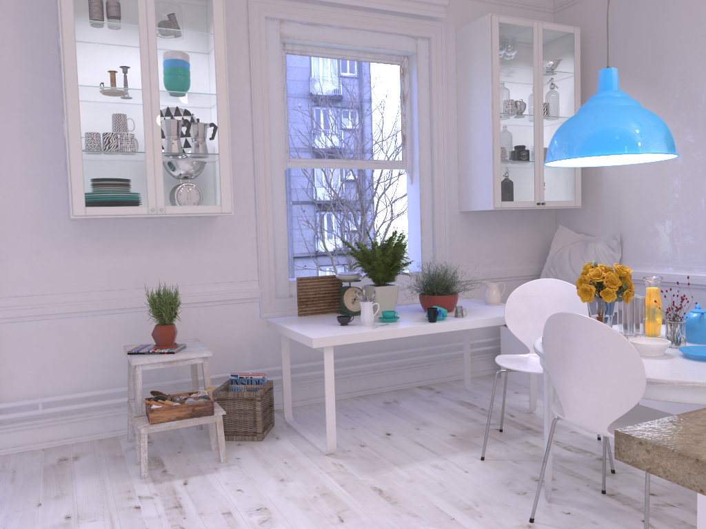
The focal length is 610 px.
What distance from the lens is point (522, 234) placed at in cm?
479

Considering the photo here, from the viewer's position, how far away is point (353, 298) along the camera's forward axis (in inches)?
144

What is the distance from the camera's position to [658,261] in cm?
412

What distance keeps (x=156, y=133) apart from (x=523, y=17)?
304 centimetres

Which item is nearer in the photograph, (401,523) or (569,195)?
(401,523)

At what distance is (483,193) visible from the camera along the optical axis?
13.9 feet

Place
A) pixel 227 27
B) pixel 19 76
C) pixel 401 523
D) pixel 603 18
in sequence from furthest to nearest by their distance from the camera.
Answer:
1. pixel 603 18
2. pixel 227 27
3. pixel 19 76
4. pixel 401 523

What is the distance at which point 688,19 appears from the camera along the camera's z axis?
3.83 m

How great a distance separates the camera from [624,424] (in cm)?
216

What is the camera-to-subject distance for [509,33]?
4.16 m

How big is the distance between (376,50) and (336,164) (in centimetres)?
85

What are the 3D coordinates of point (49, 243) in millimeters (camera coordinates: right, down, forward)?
(-1659, -115, 3348)

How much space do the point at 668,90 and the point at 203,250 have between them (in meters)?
3.15

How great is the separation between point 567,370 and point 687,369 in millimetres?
412

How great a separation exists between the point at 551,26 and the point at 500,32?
1.49 ft

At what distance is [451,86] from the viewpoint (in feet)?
14.6

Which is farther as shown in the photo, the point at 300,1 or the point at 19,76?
the point at 300,1

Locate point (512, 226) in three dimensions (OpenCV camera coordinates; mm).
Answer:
(1239, -292, 4746)

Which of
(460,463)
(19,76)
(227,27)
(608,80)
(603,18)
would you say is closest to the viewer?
(608,80)

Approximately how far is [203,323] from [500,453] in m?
1.88

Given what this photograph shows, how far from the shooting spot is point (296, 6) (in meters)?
3.89

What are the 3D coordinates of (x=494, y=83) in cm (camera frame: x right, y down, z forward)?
(95, -122, 412)

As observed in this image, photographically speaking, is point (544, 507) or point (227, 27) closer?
point (544, 507)
